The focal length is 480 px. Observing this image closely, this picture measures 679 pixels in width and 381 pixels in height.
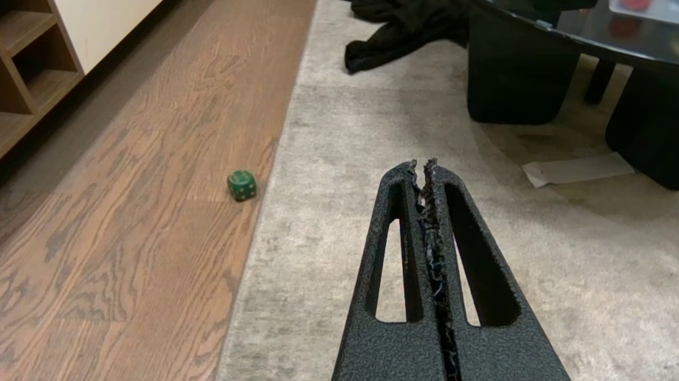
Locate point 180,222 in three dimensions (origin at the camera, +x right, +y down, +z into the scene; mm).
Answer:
(-316, 64, 990)

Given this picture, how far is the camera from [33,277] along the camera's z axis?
89.9 centimetres

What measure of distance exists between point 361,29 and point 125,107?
2.519 feet

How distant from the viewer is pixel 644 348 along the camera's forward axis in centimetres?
77.5

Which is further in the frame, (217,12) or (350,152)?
(217,12)

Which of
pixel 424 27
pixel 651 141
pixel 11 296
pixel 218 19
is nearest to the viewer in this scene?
pixel 11 296

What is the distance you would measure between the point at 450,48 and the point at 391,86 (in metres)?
0.308

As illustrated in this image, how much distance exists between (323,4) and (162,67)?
0.632 metres

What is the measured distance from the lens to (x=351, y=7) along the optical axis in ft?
5.519

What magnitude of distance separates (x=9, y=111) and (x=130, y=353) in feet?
1.925

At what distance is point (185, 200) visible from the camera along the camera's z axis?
1.037 metres

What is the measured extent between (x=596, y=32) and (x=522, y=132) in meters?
0.514

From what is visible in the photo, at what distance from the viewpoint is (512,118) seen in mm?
1210

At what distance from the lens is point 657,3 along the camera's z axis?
720 mm

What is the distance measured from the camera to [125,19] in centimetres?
132.4

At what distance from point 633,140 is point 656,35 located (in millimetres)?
444

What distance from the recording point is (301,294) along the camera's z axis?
0.861 m

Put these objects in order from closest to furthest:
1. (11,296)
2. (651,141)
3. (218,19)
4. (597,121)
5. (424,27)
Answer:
(11,296)
(651,141)
(597,121)
(424,27)
(218,19)

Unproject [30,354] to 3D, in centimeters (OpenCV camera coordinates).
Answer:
(-48.4, 25.8, 79.0)

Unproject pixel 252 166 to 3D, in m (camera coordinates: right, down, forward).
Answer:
(-0.198, -0.054, 1.114)

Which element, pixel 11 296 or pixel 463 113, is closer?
pixel 11 296

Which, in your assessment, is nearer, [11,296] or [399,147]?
[11,296]

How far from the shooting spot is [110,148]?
116.2cm
